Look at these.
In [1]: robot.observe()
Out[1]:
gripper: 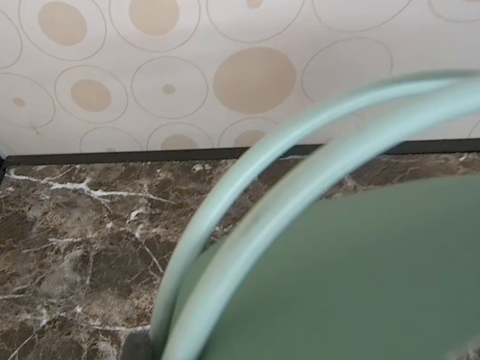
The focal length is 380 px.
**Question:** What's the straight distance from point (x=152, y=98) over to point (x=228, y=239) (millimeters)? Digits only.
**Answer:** 470

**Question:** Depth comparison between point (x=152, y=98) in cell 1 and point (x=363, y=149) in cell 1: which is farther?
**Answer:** point (x=152, y=98) in cell 1

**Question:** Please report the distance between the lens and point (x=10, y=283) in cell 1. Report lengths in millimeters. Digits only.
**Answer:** 459

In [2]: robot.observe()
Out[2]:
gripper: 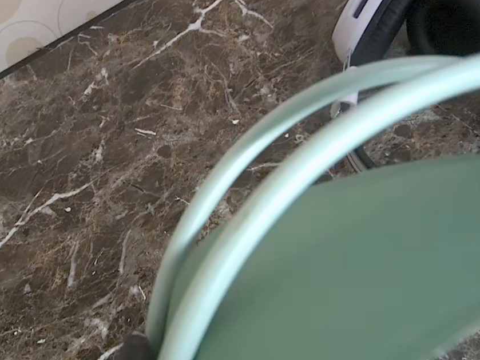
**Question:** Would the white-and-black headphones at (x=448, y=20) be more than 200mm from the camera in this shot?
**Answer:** yes

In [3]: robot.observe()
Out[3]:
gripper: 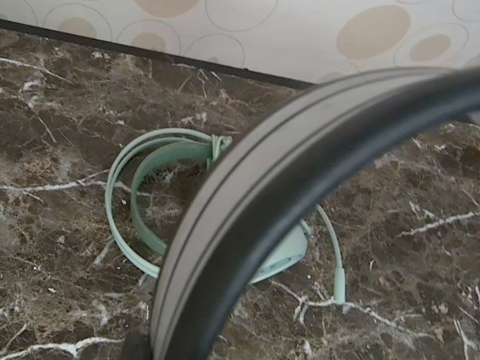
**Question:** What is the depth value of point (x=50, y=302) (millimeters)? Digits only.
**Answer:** 375

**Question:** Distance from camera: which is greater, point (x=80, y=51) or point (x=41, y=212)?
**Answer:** point (x=80, y=51)

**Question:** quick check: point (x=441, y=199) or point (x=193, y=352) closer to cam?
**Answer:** point (x=193, y=352)

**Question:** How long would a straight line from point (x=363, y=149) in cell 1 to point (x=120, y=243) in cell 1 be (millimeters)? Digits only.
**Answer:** 461

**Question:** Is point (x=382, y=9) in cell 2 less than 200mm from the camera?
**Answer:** no

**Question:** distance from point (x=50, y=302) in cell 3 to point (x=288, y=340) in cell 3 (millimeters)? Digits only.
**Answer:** 270

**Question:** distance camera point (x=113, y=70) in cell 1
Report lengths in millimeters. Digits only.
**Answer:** 468

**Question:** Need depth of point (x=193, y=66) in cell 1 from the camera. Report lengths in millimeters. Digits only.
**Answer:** 473

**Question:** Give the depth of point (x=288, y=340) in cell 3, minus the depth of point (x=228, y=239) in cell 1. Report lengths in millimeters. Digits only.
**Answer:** 409

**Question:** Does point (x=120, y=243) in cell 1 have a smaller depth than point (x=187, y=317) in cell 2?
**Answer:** no

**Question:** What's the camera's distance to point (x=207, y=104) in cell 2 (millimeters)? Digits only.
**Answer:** 446

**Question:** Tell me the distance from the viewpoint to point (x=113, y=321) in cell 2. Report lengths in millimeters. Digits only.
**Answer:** 356

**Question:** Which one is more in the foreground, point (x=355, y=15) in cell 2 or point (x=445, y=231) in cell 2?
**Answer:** point (x=445, y=231) in cell 2

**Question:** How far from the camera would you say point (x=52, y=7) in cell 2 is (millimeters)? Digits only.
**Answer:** 478

